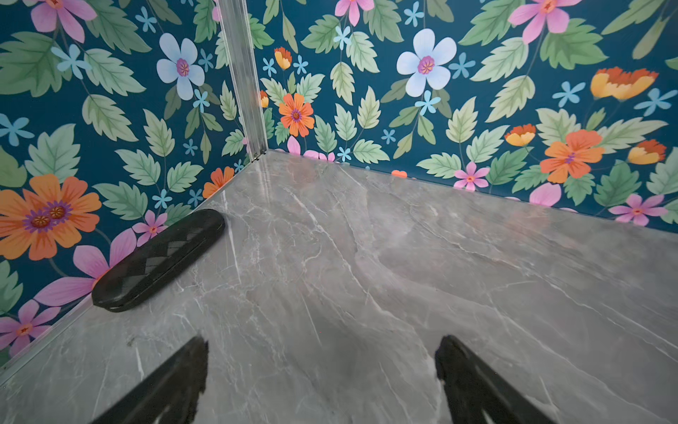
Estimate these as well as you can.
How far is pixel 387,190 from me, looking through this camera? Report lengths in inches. 17.4
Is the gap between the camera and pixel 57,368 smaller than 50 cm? Yes
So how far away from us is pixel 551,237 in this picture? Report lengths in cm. 35.3
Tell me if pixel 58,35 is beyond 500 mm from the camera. No
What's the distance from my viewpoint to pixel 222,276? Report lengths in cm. 30.8
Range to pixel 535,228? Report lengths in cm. 36.8
